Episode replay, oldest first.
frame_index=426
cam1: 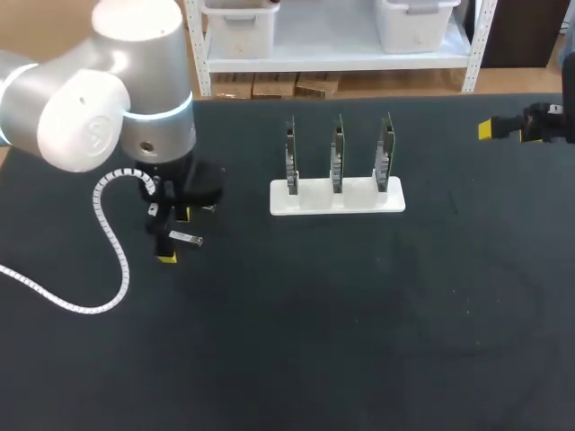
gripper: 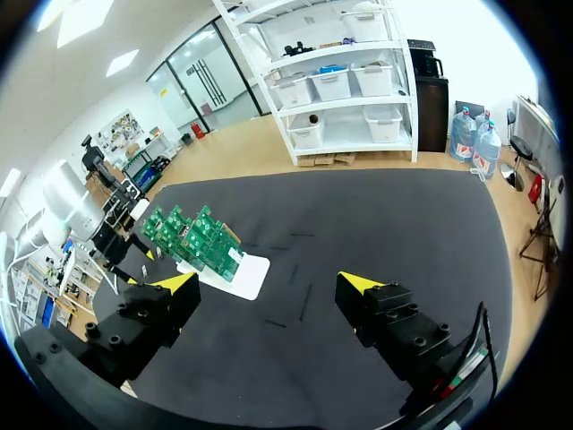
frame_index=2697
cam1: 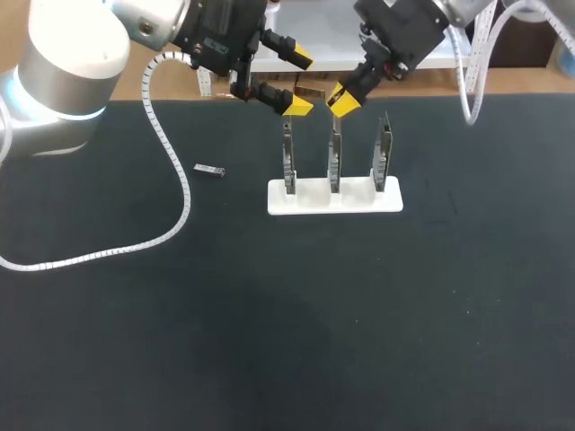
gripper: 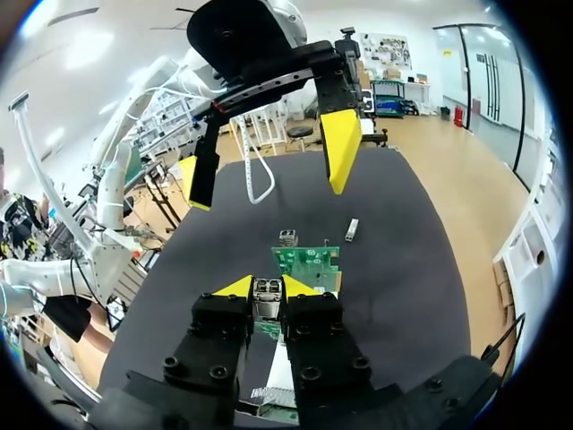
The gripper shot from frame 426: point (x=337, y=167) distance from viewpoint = 154.1 centimeters.
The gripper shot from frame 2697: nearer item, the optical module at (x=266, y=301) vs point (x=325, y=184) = The optical module at (x=266, y=301).
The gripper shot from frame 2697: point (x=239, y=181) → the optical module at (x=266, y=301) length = 53.4 centimeters.
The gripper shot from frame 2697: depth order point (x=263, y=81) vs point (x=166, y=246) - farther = Point (x=166, y=246).
